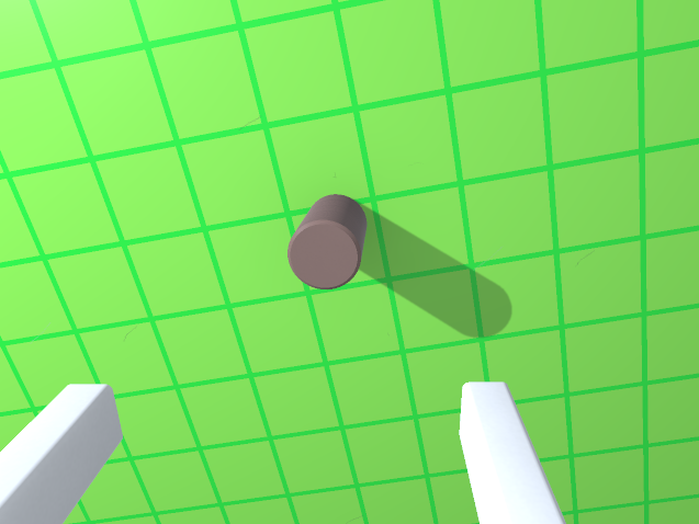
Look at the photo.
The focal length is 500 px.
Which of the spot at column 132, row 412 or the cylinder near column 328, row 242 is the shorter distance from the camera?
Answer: The cylinder near column 328, row 242.
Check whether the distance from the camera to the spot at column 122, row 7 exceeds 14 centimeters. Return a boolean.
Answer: True
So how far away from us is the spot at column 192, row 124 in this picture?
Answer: 22.2 centimeters.
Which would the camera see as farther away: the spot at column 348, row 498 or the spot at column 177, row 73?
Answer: The spot at column 348, row 498.
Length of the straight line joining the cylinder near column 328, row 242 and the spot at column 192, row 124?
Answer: 8.8 centimeters.
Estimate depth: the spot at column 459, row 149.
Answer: 21.6 centimeters.
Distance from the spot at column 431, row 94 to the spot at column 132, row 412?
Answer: 22.3 centimeters.
